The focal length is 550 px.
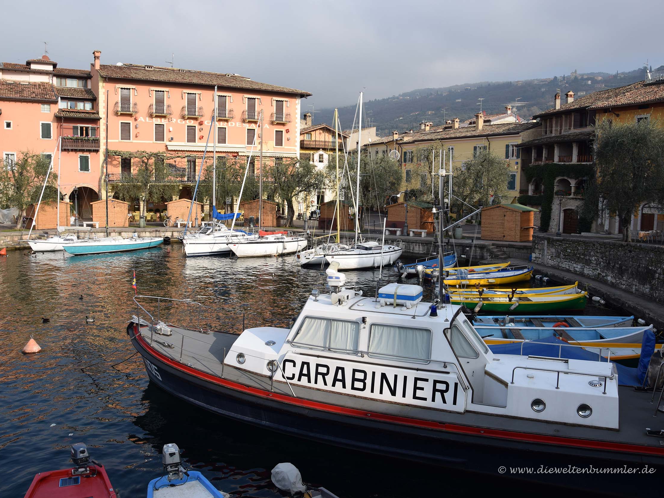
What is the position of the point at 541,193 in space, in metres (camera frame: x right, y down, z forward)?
(18.38, -4.87, 48.50)

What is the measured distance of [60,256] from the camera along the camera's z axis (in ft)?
123

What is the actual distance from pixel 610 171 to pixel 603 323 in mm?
13693

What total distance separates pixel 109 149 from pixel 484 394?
50057 millimetres

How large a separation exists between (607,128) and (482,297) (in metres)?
16.2

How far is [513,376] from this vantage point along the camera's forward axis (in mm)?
9917

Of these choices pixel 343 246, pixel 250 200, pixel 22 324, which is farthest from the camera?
pixel 250 200

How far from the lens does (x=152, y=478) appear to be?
10011 mm

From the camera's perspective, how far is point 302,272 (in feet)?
109

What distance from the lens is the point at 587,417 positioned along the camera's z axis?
9.31m

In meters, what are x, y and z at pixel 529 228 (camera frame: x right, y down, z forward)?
(14.33, -1.48, 40.20)

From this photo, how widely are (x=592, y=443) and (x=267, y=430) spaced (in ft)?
19.6

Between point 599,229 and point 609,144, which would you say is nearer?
point 609,144

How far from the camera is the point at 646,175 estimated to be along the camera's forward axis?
28365 mm

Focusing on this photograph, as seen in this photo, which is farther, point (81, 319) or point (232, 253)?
point (232, 253)

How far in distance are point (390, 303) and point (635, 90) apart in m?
38.8

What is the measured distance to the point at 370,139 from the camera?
251 ft

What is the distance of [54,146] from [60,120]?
2.59 metres

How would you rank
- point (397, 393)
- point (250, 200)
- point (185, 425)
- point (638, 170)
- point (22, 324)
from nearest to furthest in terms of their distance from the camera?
point (397, 393) → point (185, 425) → point (22, 324) → point (638, 170) → point (250, 200)

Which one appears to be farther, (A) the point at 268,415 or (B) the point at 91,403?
(B) the point at 91,403

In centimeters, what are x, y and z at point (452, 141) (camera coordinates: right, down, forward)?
(1296, -1156, 5942)

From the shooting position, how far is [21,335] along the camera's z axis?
17893 millimetres

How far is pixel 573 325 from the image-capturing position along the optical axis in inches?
741
